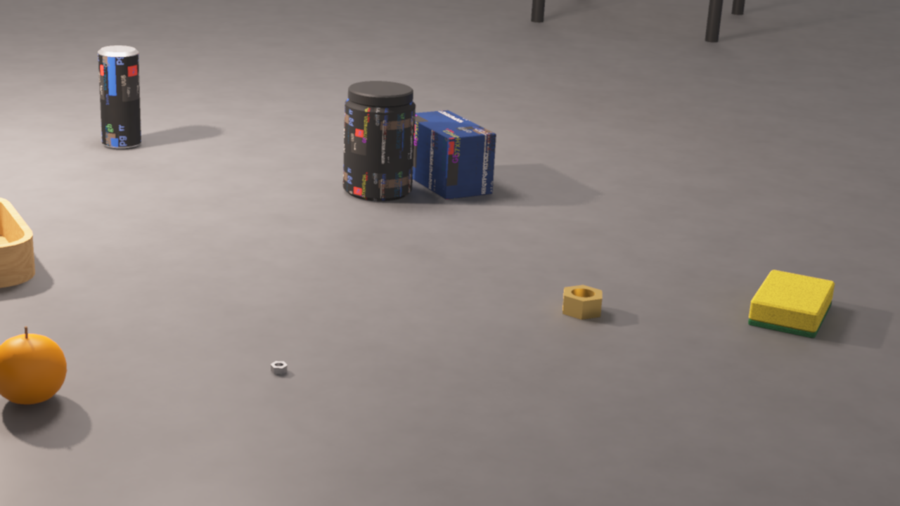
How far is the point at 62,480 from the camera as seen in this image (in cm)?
98.1

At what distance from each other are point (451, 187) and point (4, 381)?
2.362 feet

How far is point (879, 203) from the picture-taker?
68.46 inches

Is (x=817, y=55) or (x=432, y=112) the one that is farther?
(x=817, y=55)

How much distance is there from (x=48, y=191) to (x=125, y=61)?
0.771 ft

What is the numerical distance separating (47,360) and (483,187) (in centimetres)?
73.5

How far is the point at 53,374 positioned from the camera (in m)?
1.073

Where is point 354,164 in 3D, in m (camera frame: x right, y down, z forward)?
(-0.118, -0.109, 1.628)

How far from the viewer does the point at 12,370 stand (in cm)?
106.0

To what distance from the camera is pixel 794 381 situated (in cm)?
120.8

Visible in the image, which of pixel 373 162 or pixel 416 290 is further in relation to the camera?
pixel 373 162

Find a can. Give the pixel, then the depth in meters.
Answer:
(119,97), 1.765 meters

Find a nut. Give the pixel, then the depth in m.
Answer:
(278,367), 1.165 m

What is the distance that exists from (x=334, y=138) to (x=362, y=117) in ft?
1.014

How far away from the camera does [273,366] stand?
116.6 centimetres

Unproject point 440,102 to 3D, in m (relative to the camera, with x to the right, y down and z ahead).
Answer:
(-0.015, -0.243, 2.135)

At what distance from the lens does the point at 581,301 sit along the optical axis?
4.307ft

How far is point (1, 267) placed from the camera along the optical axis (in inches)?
51.73

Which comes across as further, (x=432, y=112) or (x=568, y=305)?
(x=432, y=112)
